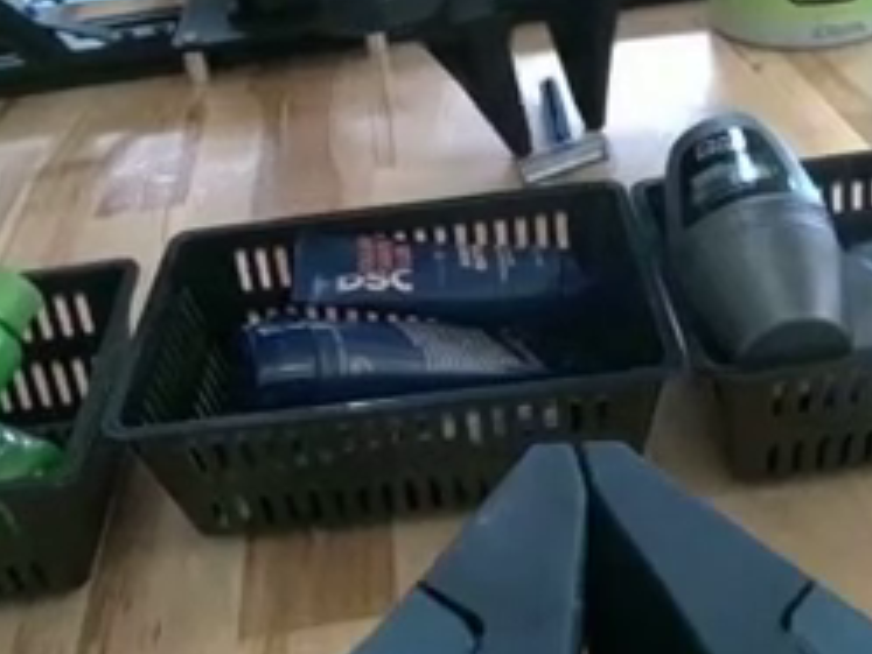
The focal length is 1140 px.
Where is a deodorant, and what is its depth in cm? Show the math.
Position in the image: (754, 250)
Edge pixels: (666, 246), (834, 232)
Apparent span = sqrt((834 - 666)^2 + (246 - 232)^2) = 169 px
Actual span ≈ 4.6 cm
Distance from the camera = focal length * actual span / apparent span = 1140 * 4.6 / 169 = 31.0 cm
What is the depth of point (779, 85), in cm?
56.5
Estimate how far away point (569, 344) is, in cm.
36.7
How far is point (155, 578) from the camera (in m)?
0.321
